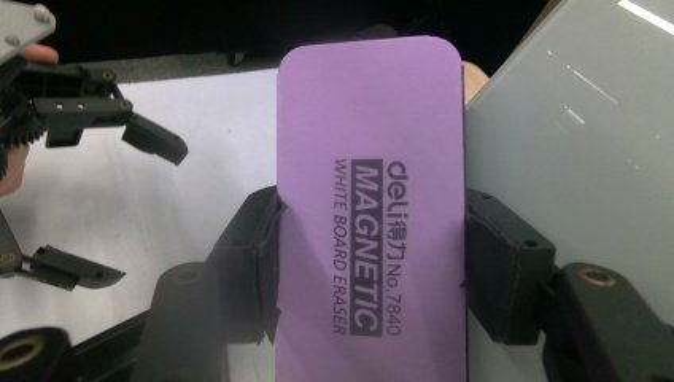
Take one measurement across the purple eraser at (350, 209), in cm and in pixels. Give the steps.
Physical size: about 4.2 cm
Endpoints: (286, 209), (463, 209)
Size in pixels = 463 - 286 = 177 px
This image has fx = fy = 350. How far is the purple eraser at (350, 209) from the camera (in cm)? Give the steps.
Distance = focal length * physical size / size in pixels = 350 * 4.2 / 177 = 8.3 cm
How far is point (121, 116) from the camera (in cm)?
22.0
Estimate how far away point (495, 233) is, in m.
0.07
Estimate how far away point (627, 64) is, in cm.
7.6
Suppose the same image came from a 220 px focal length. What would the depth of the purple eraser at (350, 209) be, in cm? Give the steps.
Distance = focal length * physical size / size in pixels = 220 * 4.2 / 177 = 5.2 cm
